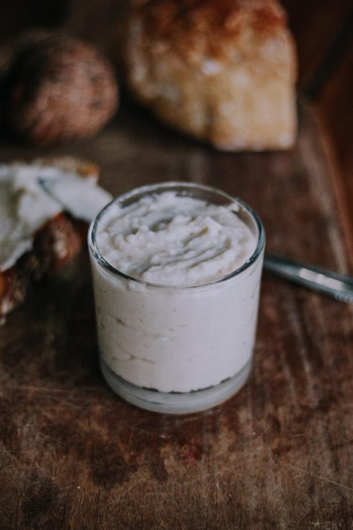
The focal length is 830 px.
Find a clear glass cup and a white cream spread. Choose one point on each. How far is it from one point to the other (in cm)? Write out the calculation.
Clear glass cup: pixel (177, 322), depth ≈ 31.5 cm
White cream spread: pixel (168, 310), depth ≈ 31.1 cm
Offset across the image ≈ 0.6 cm
Depth offset = 31.5 - 31.1 = 0.4 cm
Distance = sqrt(offset across the image^2 + depth offset^2) = sqrt(0.6^2 + 0.4^2) = 0.7 cm
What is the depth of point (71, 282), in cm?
42.1
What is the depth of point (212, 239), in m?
0.329
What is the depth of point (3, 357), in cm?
37.2
